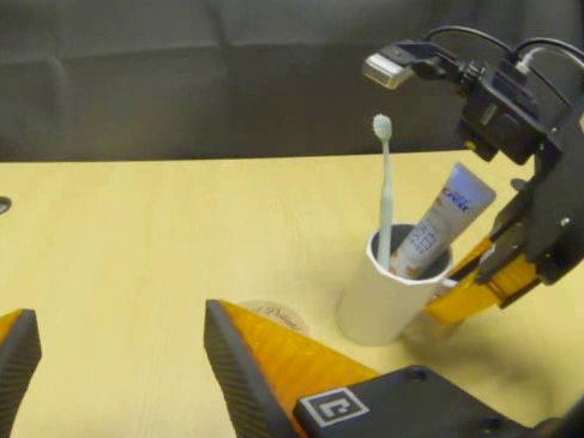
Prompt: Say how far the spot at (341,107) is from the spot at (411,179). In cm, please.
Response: Between the spot at (341,107) and the spot at (411,179), the distance is 17.9 cm.

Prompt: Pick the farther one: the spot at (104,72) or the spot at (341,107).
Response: Of the two, the spot at (104,72) and the spot at (341,107), the farther is the spot at (341,107).

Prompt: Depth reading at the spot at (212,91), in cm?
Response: The camera's distance to the spot at (212,91) comes out to 52.1 cm.

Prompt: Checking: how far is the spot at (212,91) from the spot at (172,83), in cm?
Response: A string stretched from the spot at (212,91) to the spot at (172,83) would measure 6.2 cm.

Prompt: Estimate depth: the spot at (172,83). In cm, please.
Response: The camera is separated from the spot at (172,83) by 50.0 cm.

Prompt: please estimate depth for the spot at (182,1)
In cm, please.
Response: The range from the camera to the spot at (182,1) is 43.0 cm.

